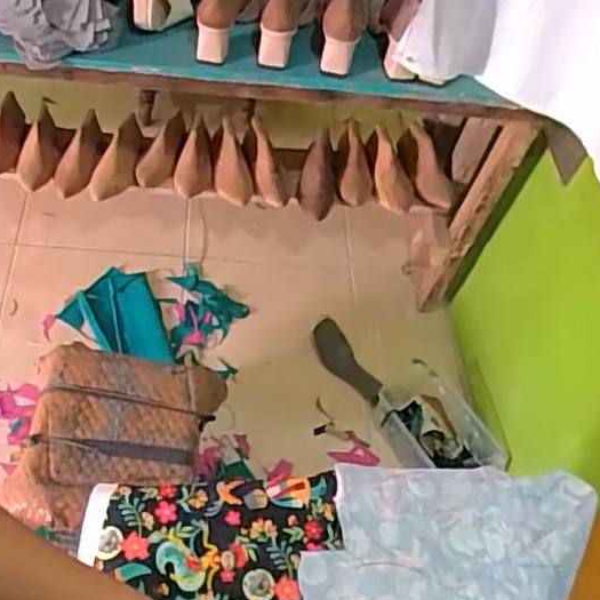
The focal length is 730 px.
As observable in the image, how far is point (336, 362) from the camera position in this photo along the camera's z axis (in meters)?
1.646

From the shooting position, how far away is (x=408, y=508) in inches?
26.07

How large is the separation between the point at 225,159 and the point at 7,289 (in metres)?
0.575

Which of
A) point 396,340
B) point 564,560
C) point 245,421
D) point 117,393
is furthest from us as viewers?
point 396,340

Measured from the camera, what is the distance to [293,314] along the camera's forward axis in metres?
1.710

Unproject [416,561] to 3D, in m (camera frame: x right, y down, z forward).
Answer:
(0.096, 0.221, 0.626)

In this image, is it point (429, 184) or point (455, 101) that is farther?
point (429, 184)

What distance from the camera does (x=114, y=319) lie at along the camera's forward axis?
163.9 centimetres

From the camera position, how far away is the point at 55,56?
1.148 meters

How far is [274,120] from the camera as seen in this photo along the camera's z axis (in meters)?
2.071

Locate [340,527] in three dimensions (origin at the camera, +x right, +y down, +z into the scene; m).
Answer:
(0.034, 0.201, 0.646)

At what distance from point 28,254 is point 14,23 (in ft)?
2.286

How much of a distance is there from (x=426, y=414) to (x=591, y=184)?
1.793 feet

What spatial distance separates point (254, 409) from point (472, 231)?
1.949 ft

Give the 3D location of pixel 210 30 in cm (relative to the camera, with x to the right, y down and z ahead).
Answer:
(-14.5, -42.6, 117.5)

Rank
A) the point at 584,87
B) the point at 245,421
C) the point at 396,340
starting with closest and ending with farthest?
1. the point at 584,87
2. the point at 245,421
3. the point at 396,340

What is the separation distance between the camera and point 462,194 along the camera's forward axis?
1.703 meters

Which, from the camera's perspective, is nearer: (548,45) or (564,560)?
(564,560)

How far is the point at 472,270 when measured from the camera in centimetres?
175.1

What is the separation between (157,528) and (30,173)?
1166mm

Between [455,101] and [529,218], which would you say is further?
[529,218]

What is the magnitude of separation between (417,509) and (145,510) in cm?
24.2

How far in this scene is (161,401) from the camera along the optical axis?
3.931 ft
